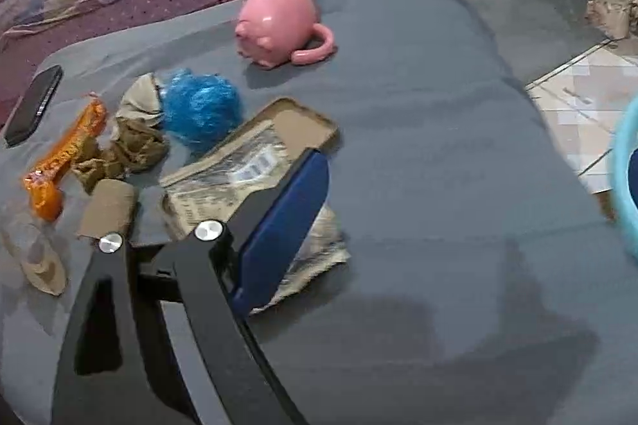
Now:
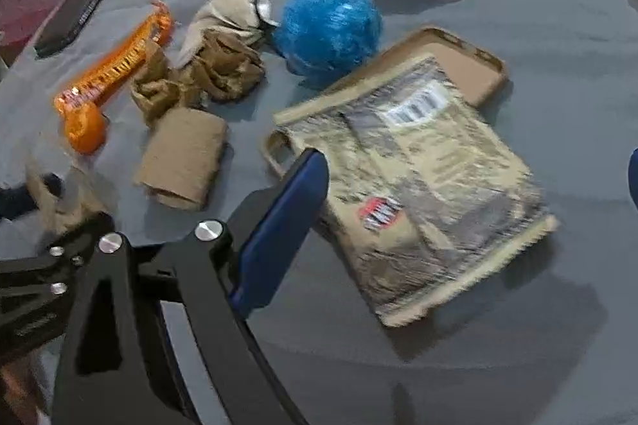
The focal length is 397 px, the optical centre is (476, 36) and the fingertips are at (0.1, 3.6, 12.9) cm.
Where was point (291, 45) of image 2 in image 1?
[170, 125]
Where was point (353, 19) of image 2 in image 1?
[209, 101]
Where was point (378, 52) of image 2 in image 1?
[241, 122]
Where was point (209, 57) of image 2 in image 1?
[123, 139]
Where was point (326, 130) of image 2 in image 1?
[194, 189]
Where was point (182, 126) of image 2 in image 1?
[105, 193]
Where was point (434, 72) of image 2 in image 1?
[271, 137]
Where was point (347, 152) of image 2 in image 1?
[206, 204]
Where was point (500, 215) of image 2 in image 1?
[303, 249]
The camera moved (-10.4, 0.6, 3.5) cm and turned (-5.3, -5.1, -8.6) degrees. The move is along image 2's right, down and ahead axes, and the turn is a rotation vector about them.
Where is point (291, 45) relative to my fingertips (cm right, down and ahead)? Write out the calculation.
Match in image 1: (170, 125)
Lens distortion: too large to triangulate
Estimated depth ≈ 21.2 cm
Right of the camera ≈ -10.7 cm
Down from the camera ≈ 0.5 cm
Offset = (right, down, depth) - fingertips = (-10.7, 0.5, 21.2) - (0.1, 3.6, 12.9) = (-10.8, -3.1, 8.3) cm
Between the fingers? no
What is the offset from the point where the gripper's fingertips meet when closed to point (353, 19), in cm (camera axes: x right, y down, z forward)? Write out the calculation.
Match in image 1: (209, 101)
Lens distortion: too large to triangulate
Estimated depth ≈ 22.1 cm
Right of the camera ≈ -7.1 cm
Down from the camera ≈ -1.0 cm
Offset = (right, down, depth) - fingertips = (-7.1, -1.0, 22.1) - (0.1, 3.6, 12.9) = (-7.2, -4.6, 9.2) cm
Between the fingers? no
